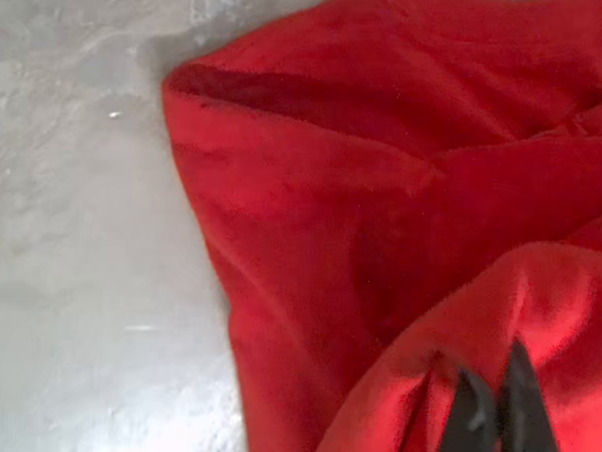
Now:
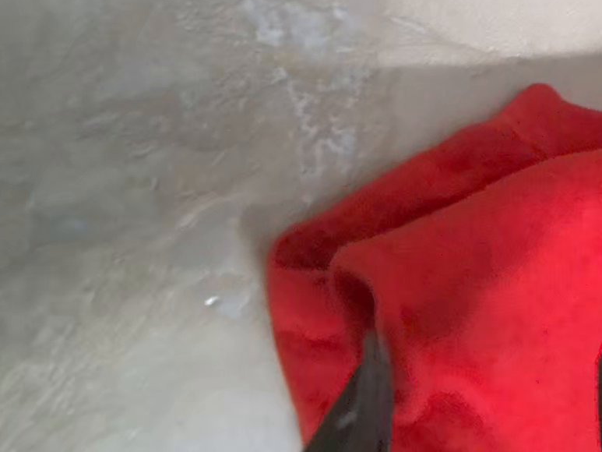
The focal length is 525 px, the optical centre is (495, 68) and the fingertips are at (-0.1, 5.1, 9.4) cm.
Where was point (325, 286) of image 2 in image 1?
[213, 109]
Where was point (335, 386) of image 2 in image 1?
[223, 189]
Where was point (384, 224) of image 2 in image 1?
[270, 69]
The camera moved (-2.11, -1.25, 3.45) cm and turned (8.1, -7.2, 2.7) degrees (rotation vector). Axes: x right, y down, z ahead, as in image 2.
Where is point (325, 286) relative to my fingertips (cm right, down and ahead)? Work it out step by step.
In image 1: (213, 109)
Lens distortion: small, but non-square pixels can throw off triangulation
Depth by eye ~ 12.5 cm
Right of the camera ~ -4.0 cm
Down from the camera ~ 4.9 cm
From the fingertips = (right, down, depth) - fingertips = (-4.0, 4.9, 12.5) - (-0.1, 5.1, 9.4) = (-3.9, -0.2, 3.1) cm
Between the fingers? no
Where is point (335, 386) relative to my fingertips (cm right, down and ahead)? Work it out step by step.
In image 1: (223, 189)
Lens distortion: small, but non-square pixels can throw off triangulation
Depth by eye ~ 12.7 cm
Right of the camera ~ -3.9 cm
Down from the camera ~ 7.2 cm
From the fingertips = (right, down, depth) - fingertips = (-3.9, 7.2, 12.7) - (-0.1, 5.1, 9.4) = (-3.8, 2.1, 3.3) cm
Between the fingers? no
